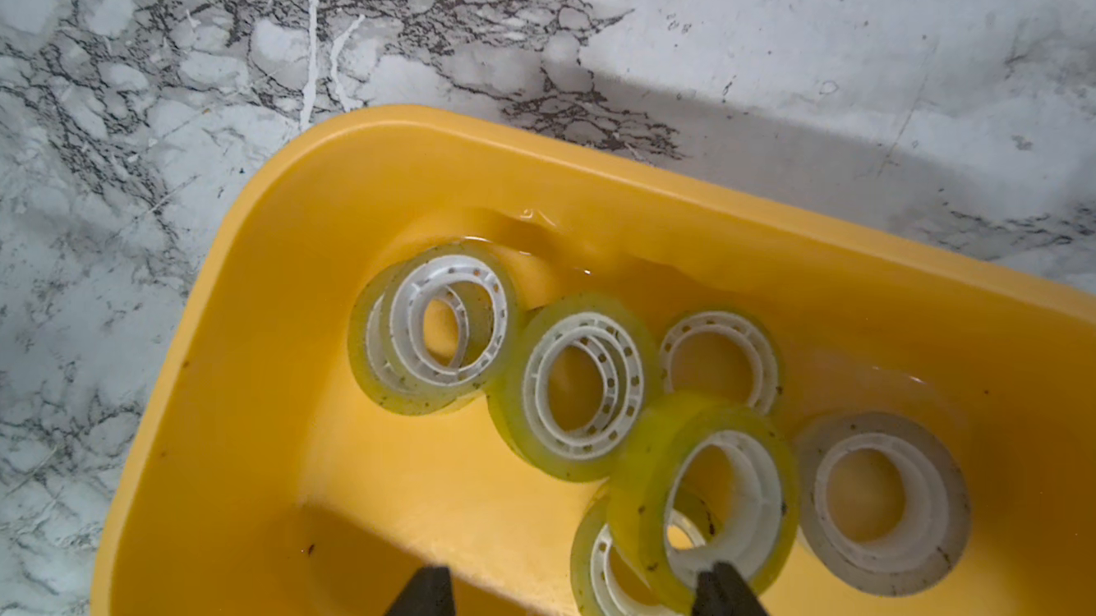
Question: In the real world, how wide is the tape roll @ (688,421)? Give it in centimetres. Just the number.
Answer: 5.6

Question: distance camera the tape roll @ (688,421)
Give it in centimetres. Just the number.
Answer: 14.6

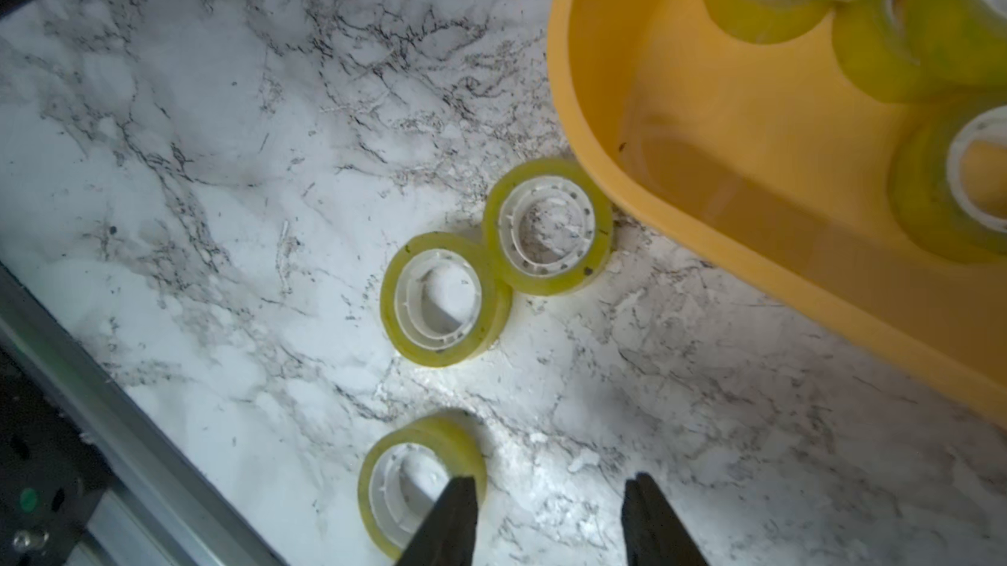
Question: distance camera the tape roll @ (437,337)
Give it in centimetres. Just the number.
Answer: 15.7

